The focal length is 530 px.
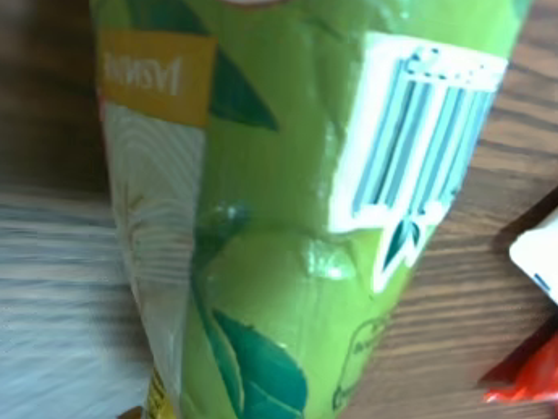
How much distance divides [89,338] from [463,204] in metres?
0.11

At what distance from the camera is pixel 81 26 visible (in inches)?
4.17

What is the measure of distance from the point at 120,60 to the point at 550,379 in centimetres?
17.5

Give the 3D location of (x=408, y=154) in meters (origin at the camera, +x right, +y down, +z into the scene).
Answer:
(0.014, -0.006, 0.059)

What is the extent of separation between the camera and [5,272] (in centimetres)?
11.4

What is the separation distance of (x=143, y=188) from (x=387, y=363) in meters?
0.13

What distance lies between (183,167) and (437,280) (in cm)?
12.5

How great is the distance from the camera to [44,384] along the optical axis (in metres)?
0.13

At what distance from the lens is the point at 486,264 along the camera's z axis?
0.17 metres

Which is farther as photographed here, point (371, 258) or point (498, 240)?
point (498, 240)

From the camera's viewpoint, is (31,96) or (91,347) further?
(91,347)

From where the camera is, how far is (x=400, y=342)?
0.17 metres

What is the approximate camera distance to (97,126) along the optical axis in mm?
113

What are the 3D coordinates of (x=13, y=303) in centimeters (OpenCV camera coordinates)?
(-6.2, 2.2, 11.7)

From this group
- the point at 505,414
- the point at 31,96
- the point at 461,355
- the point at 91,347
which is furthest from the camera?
the point at 505,414

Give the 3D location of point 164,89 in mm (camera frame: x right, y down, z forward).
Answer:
(-14, -14, 62)

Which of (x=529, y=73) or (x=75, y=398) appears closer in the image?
(x=75, y=398)

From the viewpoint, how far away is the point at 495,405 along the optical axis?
0.650ft

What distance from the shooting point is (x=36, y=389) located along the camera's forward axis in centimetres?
12.6

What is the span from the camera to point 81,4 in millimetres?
105

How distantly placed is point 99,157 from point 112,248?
0.02m

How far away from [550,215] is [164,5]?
146mm

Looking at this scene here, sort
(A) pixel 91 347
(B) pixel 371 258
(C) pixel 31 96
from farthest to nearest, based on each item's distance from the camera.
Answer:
(A) pixel 91 347 > (C) pixel 31 96 > (B) pixel 371 258
